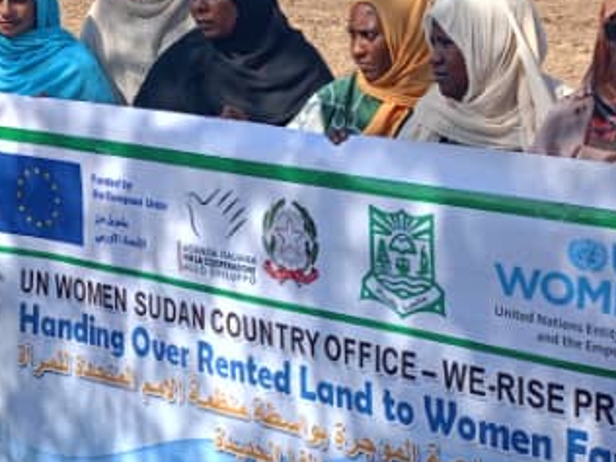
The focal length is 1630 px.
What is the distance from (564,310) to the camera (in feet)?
11.8

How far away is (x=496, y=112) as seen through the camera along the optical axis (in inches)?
178

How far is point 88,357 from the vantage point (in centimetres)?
459

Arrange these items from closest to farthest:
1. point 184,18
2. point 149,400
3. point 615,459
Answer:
point 615,459 → point 149,400 → point 184,18

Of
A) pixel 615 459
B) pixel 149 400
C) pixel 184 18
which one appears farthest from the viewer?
pixel 184 18

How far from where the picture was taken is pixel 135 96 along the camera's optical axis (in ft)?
18.9

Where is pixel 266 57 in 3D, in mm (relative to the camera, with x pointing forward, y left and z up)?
(5312, 138, 569)

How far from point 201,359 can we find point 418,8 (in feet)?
4.27

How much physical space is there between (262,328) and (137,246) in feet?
1.53

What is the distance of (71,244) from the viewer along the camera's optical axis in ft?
15.0

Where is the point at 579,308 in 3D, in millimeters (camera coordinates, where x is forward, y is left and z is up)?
(3558, -587, -168)

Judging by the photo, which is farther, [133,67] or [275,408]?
[133,67]

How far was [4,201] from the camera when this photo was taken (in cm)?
472

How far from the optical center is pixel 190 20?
586 centimetres

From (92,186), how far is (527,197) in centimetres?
139

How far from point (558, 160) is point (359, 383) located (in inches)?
31.4

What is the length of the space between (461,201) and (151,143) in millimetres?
981

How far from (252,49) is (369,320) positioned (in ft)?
5.33

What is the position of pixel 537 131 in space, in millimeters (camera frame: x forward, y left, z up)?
(4276, -597, 260)

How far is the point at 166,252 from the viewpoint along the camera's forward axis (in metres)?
4.33

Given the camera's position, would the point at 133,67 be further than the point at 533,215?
Yes

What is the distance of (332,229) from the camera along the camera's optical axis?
3.98m

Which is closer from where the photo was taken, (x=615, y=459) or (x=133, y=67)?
(x=615, y=459)
